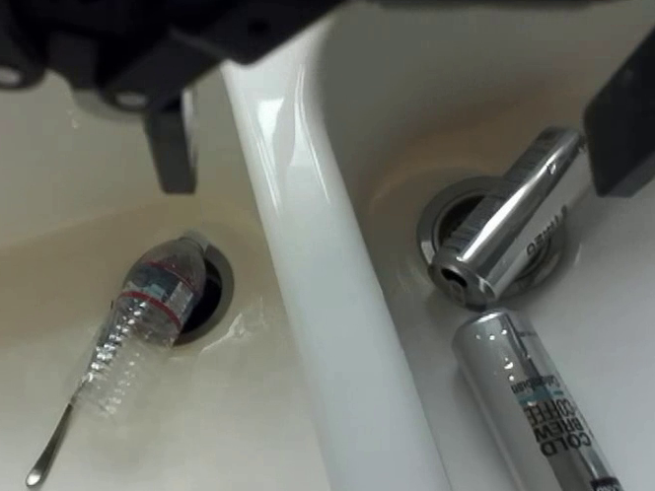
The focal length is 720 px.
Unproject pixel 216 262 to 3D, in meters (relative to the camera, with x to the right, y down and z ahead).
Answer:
(-0.053, 0.008, 0.342)

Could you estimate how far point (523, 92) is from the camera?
0.324 m

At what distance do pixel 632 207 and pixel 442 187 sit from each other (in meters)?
0.078

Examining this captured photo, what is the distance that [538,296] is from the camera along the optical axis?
308mm

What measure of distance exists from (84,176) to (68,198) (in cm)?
1.7

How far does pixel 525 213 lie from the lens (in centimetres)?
29.4

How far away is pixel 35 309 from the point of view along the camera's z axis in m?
0.343

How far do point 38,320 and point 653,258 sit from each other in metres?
0.275

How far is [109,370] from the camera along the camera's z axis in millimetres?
317

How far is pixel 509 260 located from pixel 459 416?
0.064 m

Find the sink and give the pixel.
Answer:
[355, 342]

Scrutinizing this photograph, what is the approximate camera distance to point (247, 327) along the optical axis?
0.327m

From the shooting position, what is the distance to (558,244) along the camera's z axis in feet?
1.034

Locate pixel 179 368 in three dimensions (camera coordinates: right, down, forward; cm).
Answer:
(-6.7, 5.6, 32.2)

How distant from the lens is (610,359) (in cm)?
29.3
